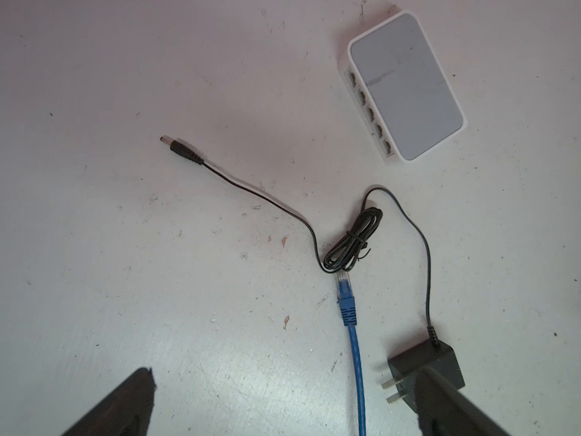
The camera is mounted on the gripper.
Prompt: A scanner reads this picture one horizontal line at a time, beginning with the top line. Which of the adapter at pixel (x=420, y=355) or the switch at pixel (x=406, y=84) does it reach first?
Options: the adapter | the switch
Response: the switch

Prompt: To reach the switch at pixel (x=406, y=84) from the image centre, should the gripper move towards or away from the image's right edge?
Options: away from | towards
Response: towards

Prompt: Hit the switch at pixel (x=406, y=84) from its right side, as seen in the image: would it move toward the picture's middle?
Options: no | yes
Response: yes

